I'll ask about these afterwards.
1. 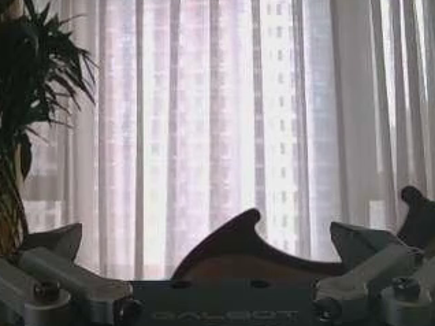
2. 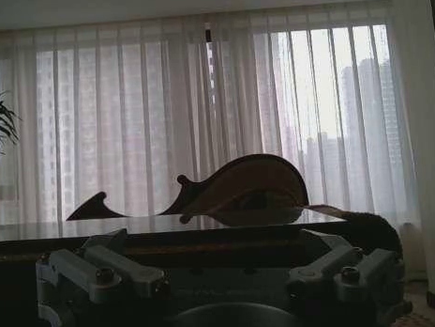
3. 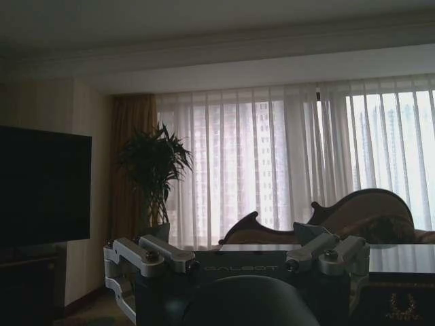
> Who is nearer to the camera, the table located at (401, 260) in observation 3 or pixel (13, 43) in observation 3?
table located at (401, 260) in observation 3
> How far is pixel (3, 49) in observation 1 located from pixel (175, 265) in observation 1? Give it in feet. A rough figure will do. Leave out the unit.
4
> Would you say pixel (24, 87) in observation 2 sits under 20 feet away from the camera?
yep
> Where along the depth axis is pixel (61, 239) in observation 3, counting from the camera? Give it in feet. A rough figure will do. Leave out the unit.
7
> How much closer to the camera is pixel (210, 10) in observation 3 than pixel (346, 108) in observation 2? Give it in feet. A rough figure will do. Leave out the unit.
3
